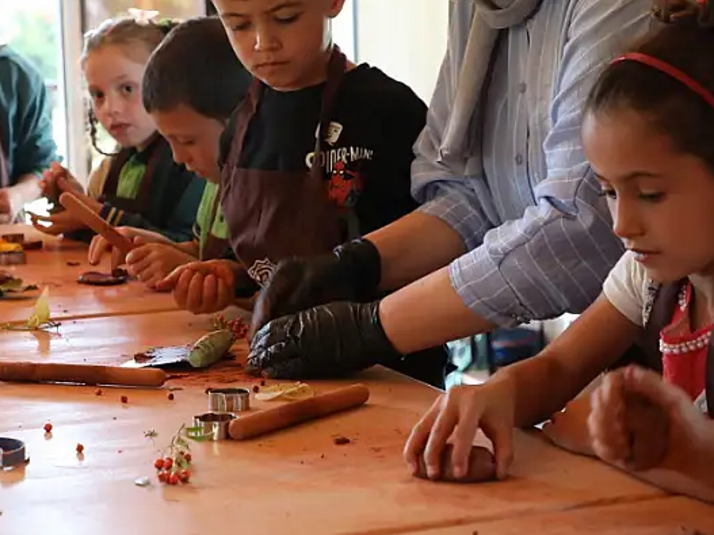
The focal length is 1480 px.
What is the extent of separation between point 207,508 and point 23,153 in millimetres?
3196

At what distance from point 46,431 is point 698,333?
0.70 m

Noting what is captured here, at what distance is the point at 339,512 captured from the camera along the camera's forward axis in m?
1.27

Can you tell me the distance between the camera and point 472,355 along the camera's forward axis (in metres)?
4.76

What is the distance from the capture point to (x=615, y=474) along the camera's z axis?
138cm

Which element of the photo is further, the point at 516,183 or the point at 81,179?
the point at 81,179

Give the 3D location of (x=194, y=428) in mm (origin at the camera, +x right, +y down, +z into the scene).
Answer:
(-171, 169, 1548)

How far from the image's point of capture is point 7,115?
425cm

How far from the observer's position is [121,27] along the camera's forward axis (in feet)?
10.8

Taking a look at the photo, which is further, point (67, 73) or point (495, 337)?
point (67, 73)

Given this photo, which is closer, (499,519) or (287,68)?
(499,519)

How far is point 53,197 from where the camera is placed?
3260 mm

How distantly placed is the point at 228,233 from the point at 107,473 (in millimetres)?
1201

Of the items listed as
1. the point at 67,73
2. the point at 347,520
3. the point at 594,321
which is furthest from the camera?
the point at 67,73

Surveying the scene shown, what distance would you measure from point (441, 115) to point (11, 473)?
104cm

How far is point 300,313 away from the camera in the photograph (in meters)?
1.84

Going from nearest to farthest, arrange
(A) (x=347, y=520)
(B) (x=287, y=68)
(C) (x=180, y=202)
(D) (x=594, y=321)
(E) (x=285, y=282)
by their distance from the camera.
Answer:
(A) (x=347, y=520) < (D) (x=594, y=321) < (E) (x=285, y=282) < (B) (x=287, y=68) < (C) (x=180, y=202)

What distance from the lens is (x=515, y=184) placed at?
2122 mm

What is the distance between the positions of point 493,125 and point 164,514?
1.03 meters

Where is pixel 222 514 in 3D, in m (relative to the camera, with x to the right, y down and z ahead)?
(-0.12, 0.21, 1.27)

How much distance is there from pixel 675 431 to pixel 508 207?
0.97 m

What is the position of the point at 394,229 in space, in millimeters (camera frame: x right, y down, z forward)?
(56, -57, 2213)

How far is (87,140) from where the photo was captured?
5706mm
